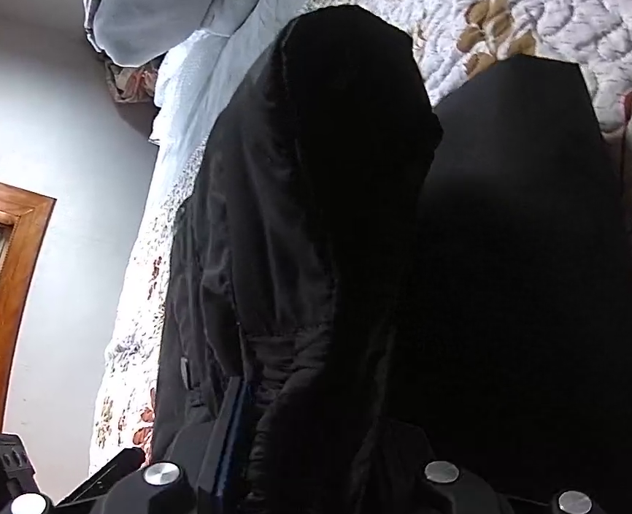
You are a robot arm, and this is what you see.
[INFO] the spot at pixel [53, 171] z-depth (centimeters): 169.1
[INFO] the pants near [300, 244] range from camera (centimeters): 10.0
[INFO] the spot at pixel [582, 453] depth from viewpoint (centimeters): 10.0
[INFO] the spot at pixel [402, 48] observed depth (centimeters): 11.2
